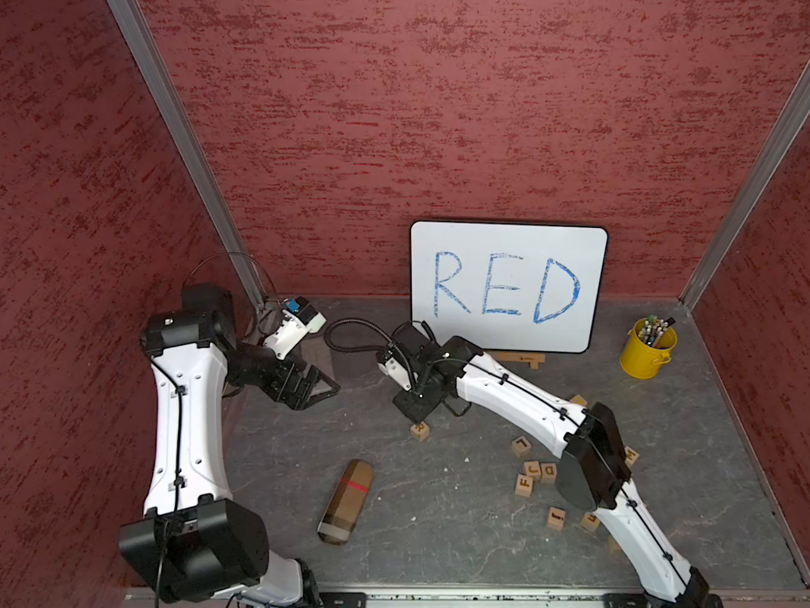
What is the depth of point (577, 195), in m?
1.015
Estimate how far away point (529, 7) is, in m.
0.741
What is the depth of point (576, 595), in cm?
78.9
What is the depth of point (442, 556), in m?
0.823
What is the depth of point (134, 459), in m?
0.792
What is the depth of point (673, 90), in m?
0.845
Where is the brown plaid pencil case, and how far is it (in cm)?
(347, 503), 85.4 cm
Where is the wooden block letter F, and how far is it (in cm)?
(524, 485), 87.7 cm
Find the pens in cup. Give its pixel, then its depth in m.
(653, 329), 0.944 m
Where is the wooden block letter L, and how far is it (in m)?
(520, 446), 0.928 m
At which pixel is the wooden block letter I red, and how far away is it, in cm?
(557, 518), 84.0 cm
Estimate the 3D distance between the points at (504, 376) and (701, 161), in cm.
71.0
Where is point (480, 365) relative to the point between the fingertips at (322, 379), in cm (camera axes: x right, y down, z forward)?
25.6, -2.9, -9.8
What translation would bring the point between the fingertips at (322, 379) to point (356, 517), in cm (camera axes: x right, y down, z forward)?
3.5, 26.6, 10.1
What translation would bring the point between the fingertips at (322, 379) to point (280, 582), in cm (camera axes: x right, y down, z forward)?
-1.4, 25.7, -14.5
